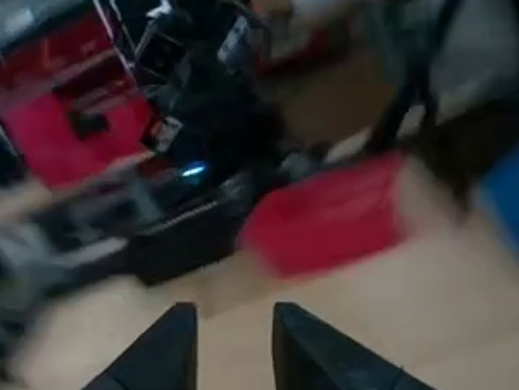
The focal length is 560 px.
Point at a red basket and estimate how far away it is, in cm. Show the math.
Location: (325, 221)
Edge pixels: (250, 249), (391, 198)
Span in pixels = √((391 - 250)² + (249 - 198)²) = 150 px
Actual span ≈ 14.7 cm
Depth = focal length × actual span / span in pixels = 560 × 14.7 / 150 = 54.9 cm
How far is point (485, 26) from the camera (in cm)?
73.3
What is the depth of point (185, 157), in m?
0.62
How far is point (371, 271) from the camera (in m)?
0.41
